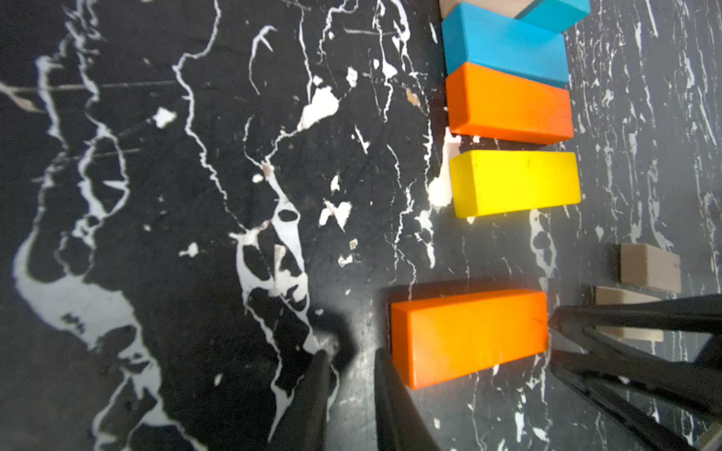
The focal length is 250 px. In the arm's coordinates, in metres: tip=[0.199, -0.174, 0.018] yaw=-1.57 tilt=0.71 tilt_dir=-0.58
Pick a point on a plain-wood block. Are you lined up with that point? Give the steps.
Plain-wood block: pixel (650, 267)
Where the gripper would land, going straight down: (344, 354)
Offset right in the picture ≈ 0.229 m
Offset up in the picture ≈ 0.027 m
Picture right, in the arm's axes = (cos(yaw), sin(yaw)) = (cos(-1.57), sin(-1.57)) = (0.001, -1.000)
Picture up, in the arm's axes = (-sin(yaw), cos(yaw)) = (1.000, 0.001)
Move = offset right × picture right + offset up × picture up = 0.229 × (0.001, -1.000) + 0.027 × (1.000, 0.001) = (0.027, -0.229) m
Target = tip + move = (0.199, -0.174) + (0.027, -0.229) = (0.226, -0.403) m
Length of the move = √(0.027² + (-0.229)²) = 0.231 m
Lined up (within 0.02 m)? 0.231 ≥ 0.02, so no
